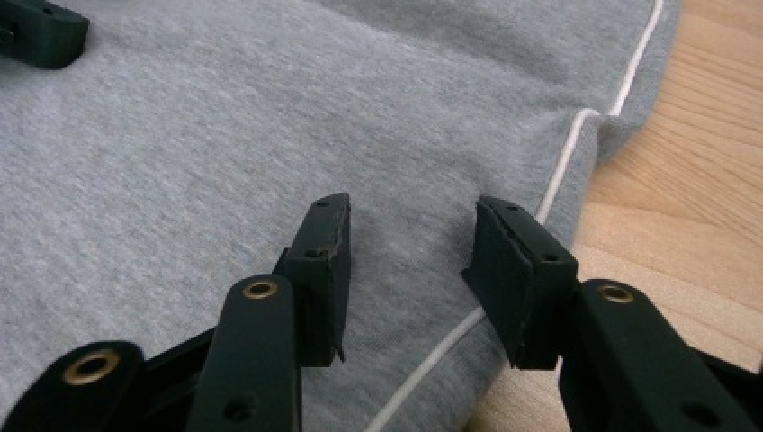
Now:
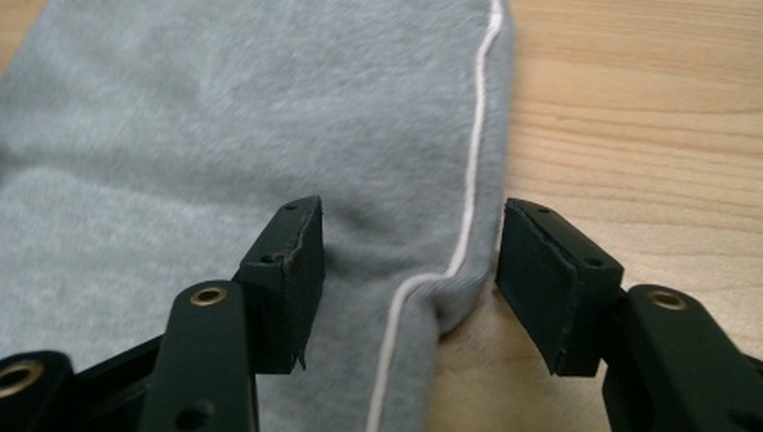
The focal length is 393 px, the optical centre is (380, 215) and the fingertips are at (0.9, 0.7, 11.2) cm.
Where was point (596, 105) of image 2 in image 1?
[736, 58]
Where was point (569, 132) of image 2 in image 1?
[707, 70]
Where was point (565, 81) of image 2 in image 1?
[712, 36]
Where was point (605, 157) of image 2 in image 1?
[735, 95]
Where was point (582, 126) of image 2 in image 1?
[720, 70]
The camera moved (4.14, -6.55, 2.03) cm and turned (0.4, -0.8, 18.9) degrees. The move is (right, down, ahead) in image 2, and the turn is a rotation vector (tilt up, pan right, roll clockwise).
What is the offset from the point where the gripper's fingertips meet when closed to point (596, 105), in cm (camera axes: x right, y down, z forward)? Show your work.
In image 1: (736, 58)
Lens distortion: small
Without the rotation = (736, 58) rotated by (-0.4, 0.8, -18.9) degrees = (674, -49)
Parallax in y = -49 − 105 = -154 px
Pixels from centre = -49 − 215 = -264 px
Depth = (focal length × move down − pixels from centre × move ahead) / parallax = (393 × (-6.55) − (-264) × 2.03) / (-154) = (-2574.15 − (-535.92)) / (-154) = -2038.23 / (-154) = 13.2 cm
Right of the camera = (x − centre x) × depth / focal length = (596 − 380) × 13.2 / 393 = 7.3 cm
Down from the camera = (y − centre y) × depth / focal length = (105 − 215) × 13.2 / 393 = -3.7 cm
Offset = (right, down, depth) − fingertips = (7.3, -3.7, 13.2) − (0.9, 0.7, 11.2) = (6.4, -4.4, 2.0) cm
Between the fingers? no
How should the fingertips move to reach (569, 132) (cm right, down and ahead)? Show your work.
In image 1: (707, 70)
Lens distortion: small
Without the rotation = (707, 70) rotated by (-0.4, 0.8, -18.9) degrees = (650, -28)
Parallax in y = -28 − 132 = -160 px
Pixels from centre = -28 − 215 = -243 px
Depth = (focal length × move down − pixels from centre × move ahead) / parallax = (393 × (-6.55) − (-243) × 2.03) / (-160) = (-2574.15 − (-493.29)) / (-160) = -2080.86 / (-160) = 13.0 cm
Right of the camera = (x − centre x) × depth / focal length = (569 − 380) × 13.0 / 393 = 6.3 cm
Down from the camera = (y − centre y) × depth / focal length = (132 − 215) × 13.0 / 393 = -2.7 cm
Offset = (right, down, depth) − fingertips = (6.3, -2.7, 13.0) − (0.9, 0.7, 11.2) = (5.4, -3.4, 1.8) cm
Between the fingers? no
